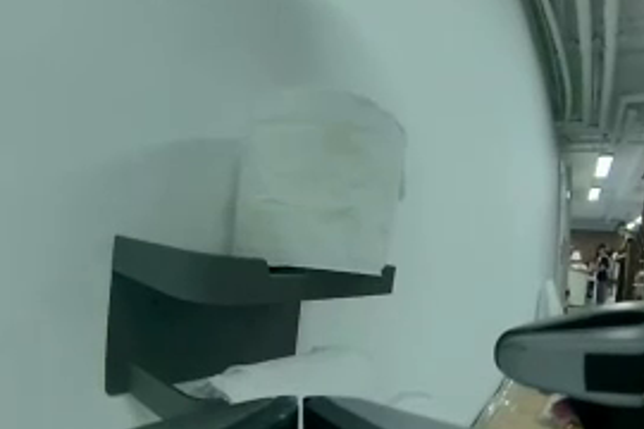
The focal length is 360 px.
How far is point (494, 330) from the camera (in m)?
1.04
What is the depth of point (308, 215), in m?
0.18
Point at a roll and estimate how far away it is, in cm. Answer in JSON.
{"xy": [320, 182], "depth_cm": 18.8}
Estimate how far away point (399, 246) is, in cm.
46.4
